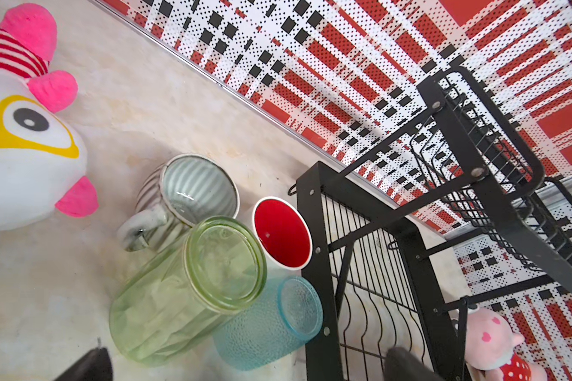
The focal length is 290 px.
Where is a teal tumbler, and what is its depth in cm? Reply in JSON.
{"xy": [282, 319], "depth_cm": 24.7}
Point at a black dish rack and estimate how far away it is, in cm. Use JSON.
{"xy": [370, 273], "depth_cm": 49.5}
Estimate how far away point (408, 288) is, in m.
0.540
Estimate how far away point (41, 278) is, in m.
0.239
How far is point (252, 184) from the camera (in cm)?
45.4
